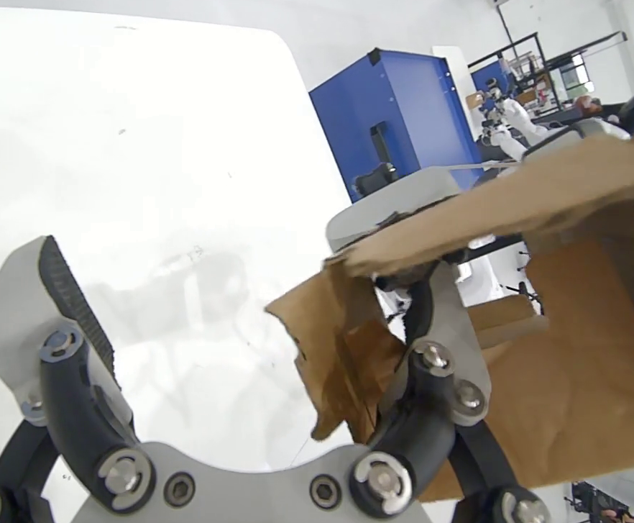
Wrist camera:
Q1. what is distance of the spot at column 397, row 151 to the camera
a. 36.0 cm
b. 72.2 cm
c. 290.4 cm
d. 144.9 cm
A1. b

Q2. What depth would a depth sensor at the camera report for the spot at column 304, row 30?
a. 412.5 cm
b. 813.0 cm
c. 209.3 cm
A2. c

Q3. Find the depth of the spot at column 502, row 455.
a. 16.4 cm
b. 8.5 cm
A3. b

